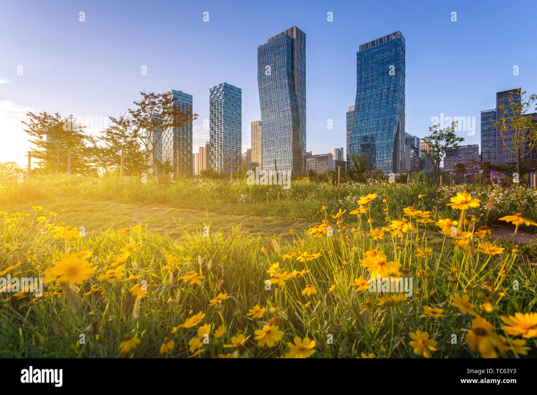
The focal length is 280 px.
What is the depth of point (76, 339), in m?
0.314
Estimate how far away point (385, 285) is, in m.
0.327
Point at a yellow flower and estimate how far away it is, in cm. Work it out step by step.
Pixel: (70, 270)
Opposite edges: (46, 275), (94, 267)
Apparent span = √((94 - 46)² + (275 - 267)²) = 49 px
Physical span ≈ 5.3 cm
Distance = focal length · physical span / apparent span = 280 · 5.3 / 49 = 30.3 cm
